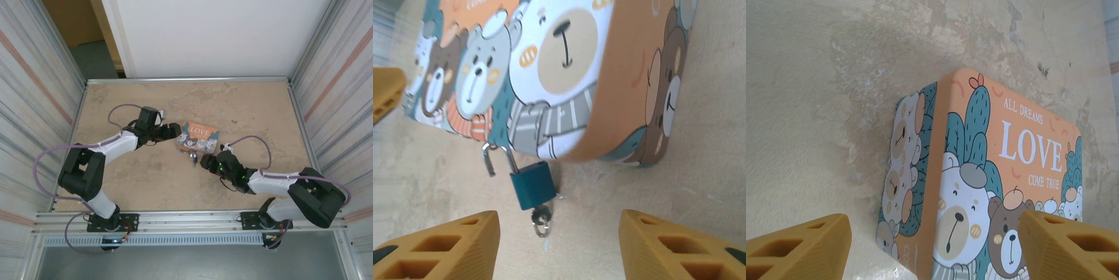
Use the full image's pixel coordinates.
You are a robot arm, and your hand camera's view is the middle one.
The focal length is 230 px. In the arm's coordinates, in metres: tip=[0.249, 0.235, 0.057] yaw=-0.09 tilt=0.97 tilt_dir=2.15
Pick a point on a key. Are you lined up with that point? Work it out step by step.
Key: pixel (539, 218)
Spot straight below the gripper: (613, 218)
Error right in the image ≈ -0.054 m
Error up in the image ≈ -0.003 m
Image right, in the arm's axes = (cos(yaw), sin(yaw)) = (cos(-0.09), sin(-0.09)) = (0.996, -0.090)
Image up, in the arm's axes = (-sin(yaw), cos(yaw)) = (0.090, 0.996)
Move = error right * image right + error up * image up = -0.054 * (0.996, -0.090) + (-0.003) * (0.090, 0.996) = (-0.054, 0.002) m
Target = tip + move = (0.249, 0.235) + (-0.054, 0.002) = (0.195, 0.237) m
Length of the move = sqrt((-0.054)^2 + 0.002^2) = 0.054 m
Lined up (within 0.02 m)? 0.054 >= 0.02, so no
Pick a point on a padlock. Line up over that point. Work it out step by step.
Padlock: pixel (532, 184)
Spot straight below the gripper: (613, 218)
Error right in the image ≈ -0.043 m
Error up in the image ≈ 0.019 m
Image right, in the arm's axes = (cos(yaw), sin(yaw)) = (cos(-0.09), sin(-0.09)) = (0.996, -0.090)
Image up, in the arm's axes = (-sin(yaw), cos(yaw)) = (0.090, 0.996)
Move = error right * image right + error up * image up = -0.043 * (0.996, -0.090) + 0.019 * (0.090, 0.996) = (-0.041, 0.023) m
Target = tip + move = (0.249, 0.235) + (-0.041, 0.023) = (0.208, 0.258) m
Length of the move = sqrt((-0.041)^2 + 0.023^2) = 0.047 m
Lined up to begin with (within 0.02 m)? 0.047 >= 0.02, so no
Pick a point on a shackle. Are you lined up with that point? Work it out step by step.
Shackle: pixel (496, 156)
Spot straight below the gripper: (613, 218)
Error right in the image ≈ -0.112 m
Error up in the image ≈ 0.046 m
Image right, in the arm's axes = (cos(yaw), sin(yaw)) = (cos(-0.09), sin(-0.09)) = (0.996, -0.090)
Image up, in the arm's axes = (-sin(yaw), cos(yaw)) = (0.090, 0.996)
Move = error right * image right + error up * image up = -0.112 * (0.996, -0.090) + 0.046 * (0.090, 0.996) = (-0.107, 0.056) m
Target = tip + move = (0.249, 0.235) + (-0.107, 0.056) = (0.142, 0.291) m
Length of the move = sqrt((-0.107)^2 + 0.056^2) = 0.121 m
Lined up (within 0.02 m)? 0.121 >= 0.02, so no
